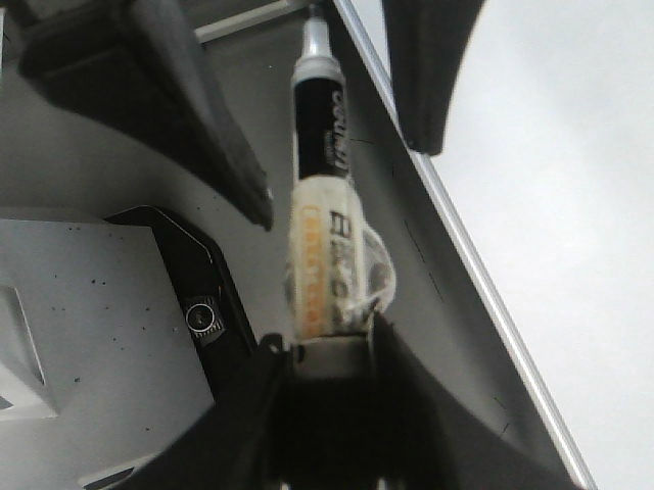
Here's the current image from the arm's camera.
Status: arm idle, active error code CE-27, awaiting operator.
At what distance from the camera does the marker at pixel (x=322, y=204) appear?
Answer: 4.8 inches
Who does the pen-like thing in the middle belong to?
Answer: Can't tell from the photo.
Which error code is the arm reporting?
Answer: CE-27
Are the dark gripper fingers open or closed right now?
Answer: Open, with a gap between them.
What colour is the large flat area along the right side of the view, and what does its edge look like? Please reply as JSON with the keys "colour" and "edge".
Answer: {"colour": "white", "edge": "straight, shiny metallic strip"}
